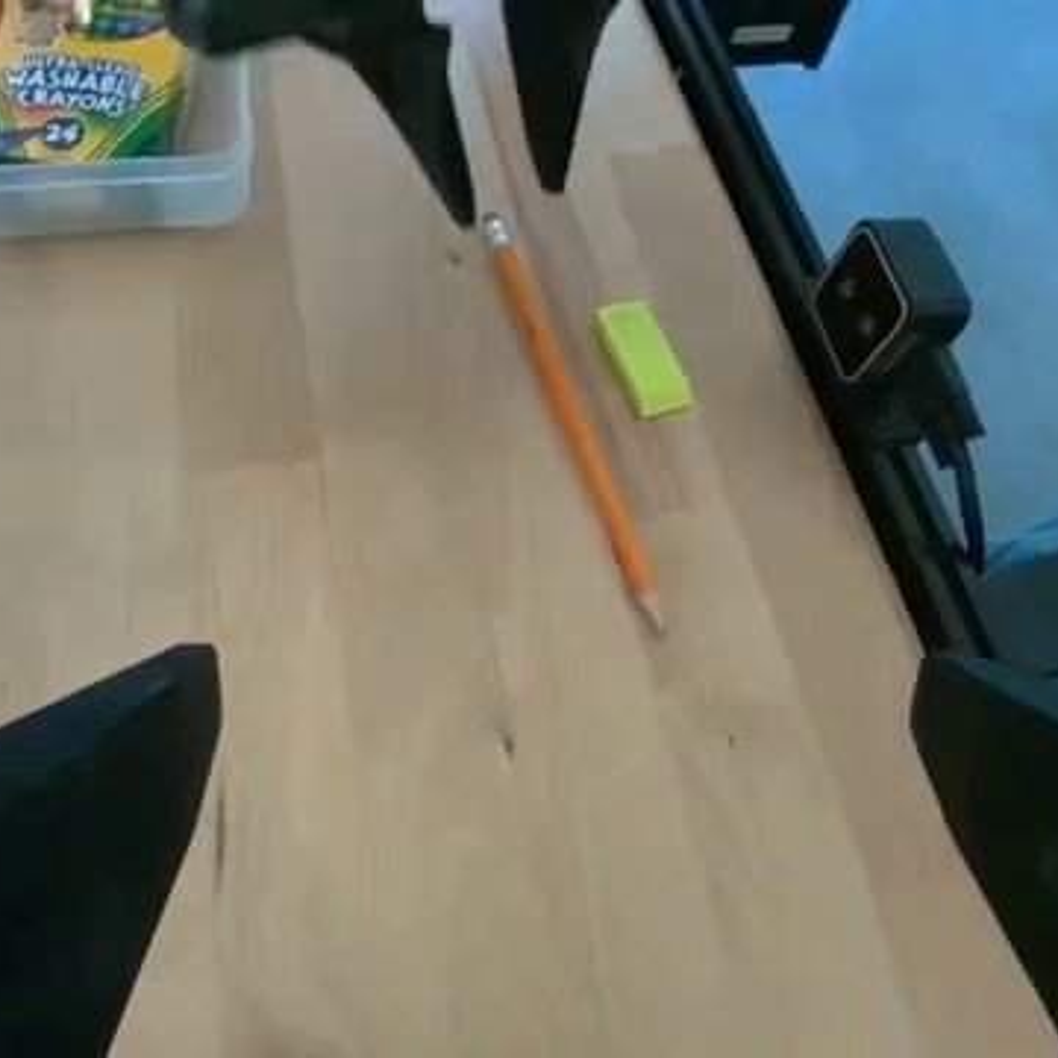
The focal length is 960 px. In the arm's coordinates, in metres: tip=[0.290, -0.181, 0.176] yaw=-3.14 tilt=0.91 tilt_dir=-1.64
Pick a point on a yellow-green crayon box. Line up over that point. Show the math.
Yellow-green crayon box: pixel (80, 89)
Spot straight below the gripper: (457, 949)
Offset right in the image ≈ -0.154 m
Offset up in the image ≈ 0.296 m
Image right, in the arm's axes = (cos(yaw), sin(yaw)) = (cos(-3.14), sin(-3.14)) = (-1.000, -0.002)
Image up, in the arm's axes = (-sin(yaw), cos(yaw)) = (0.002, -1.000)
Move = offset right * image right + offset up * image up = -0.154 * (-1.000, -0.002) + 0.296 * (0.002, -1.000) = (0.155, -0.296) m
Target = tip + move = (0.290, -0.181) + (0.155, -0.296) = (0.445, -0.477) m
Length of the move = sqrt(0.155^2 + (-0.296)^2) = 0.334 m
Lined up before the move (within 0.02 m)? 0.334 >= 0.02, so no
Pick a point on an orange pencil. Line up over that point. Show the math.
Orange pencil: pixel (565, 401)
Spot straight below the gripper: (457, 949)
Offset right in the image ≈ 0.036 m
Offset up in the image ≈ 0.186 m
Image right, in the arm's axes = (cos(yaw), sin(yaw)) = (cos(-3.14), sin(-3.14)) = (-1.000, -0.002)
Image up, in the arm's axes = (-sin(yaw), cos(yaw)) = (0.002, -1.000)
Move = offset right * image right + offset up * image up = 0.036 * (-1.000, -0.002) + 0.186 * (0.002, -1.000) = (-0.036, -0.186) m
Target = tip + move = (0.290, -0.181) + (-0.036, -0.186) = (0.254, -0.367) m
Length of the move = sqrt((-0.036)^2 + (-0.186)^2) = 0.189 m
Lined up before the move (within 0.02 m)? 0.189 >= 0.02, so no
